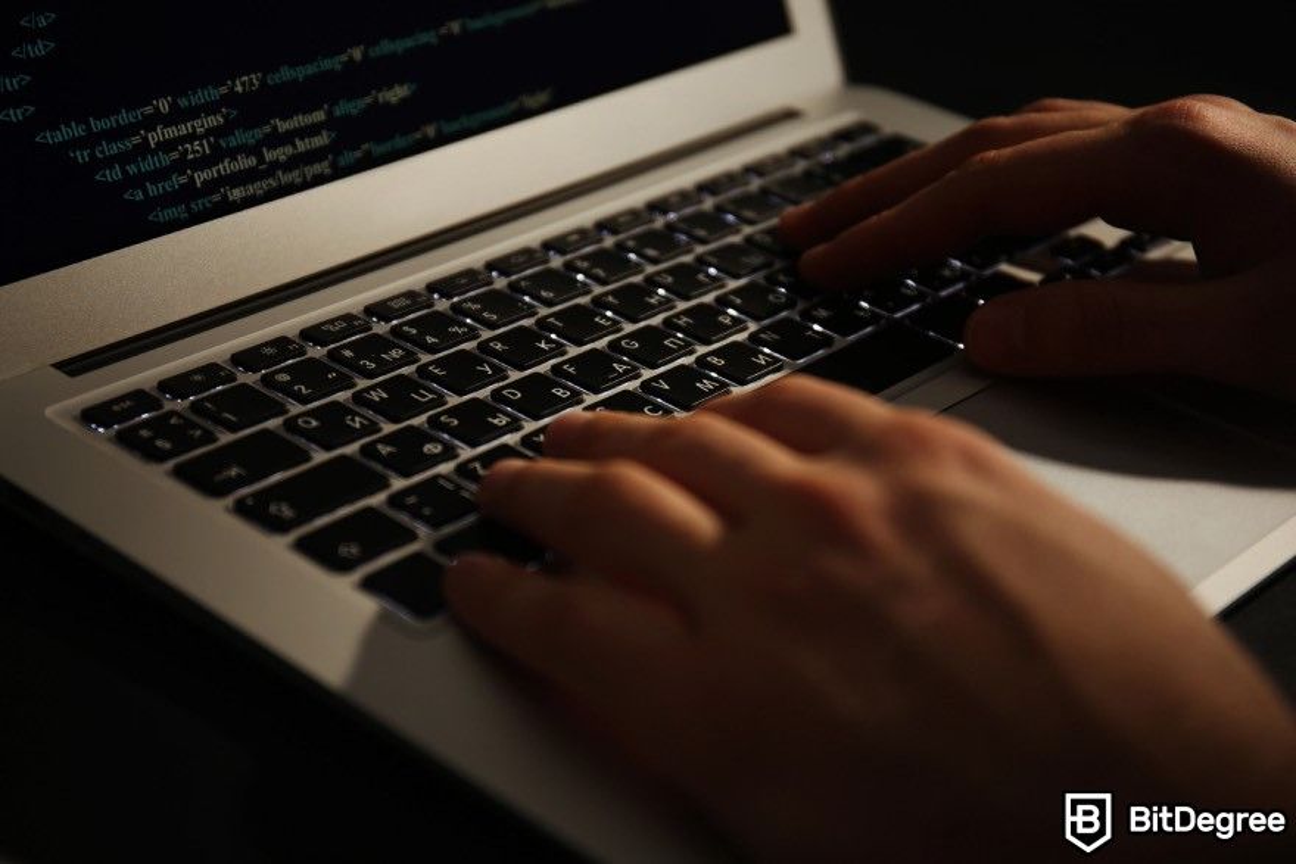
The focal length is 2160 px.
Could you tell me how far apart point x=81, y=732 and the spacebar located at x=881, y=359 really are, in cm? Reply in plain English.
20.4 cm
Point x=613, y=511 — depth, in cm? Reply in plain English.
That's 40.8 cm.
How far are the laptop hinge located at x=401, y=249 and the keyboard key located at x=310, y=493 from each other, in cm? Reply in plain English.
The distance is about 11.5 cm.
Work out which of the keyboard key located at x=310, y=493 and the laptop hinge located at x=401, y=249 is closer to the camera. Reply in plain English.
Pretty sure it's the keyboard key.
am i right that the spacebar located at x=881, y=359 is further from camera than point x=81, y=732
Yes.
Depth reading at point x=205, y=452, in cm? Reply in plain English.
The camera is 45.5 cm from point x=205, y=452.
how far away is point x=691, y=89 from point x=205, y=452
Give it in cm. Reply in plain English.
21.2 cm
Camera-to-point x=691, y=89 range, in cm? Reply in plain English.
About 60.9 cm.
